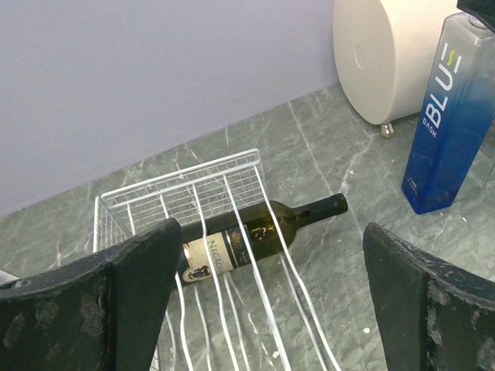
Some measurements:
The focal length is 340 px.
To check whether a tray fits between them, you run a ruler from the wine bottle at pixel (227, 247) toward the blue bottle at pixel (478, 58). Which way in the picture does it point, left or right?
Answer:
right
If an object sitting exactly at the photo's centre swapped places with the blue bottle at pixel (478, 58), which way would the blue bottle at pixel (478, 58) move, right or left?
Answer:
left
